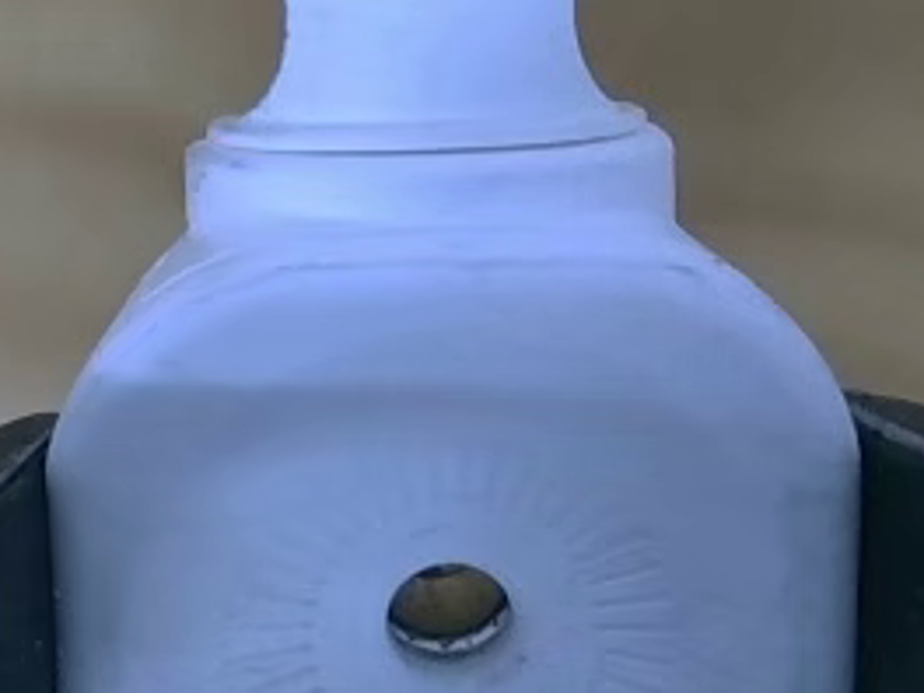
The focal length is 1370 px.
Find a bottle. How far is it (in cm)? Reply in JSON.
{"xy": [453, 481], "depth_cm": 8.8}
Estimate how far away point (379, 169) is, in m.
0.090
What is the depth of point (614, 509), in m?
0.088
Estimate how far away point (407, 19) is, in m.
0.090
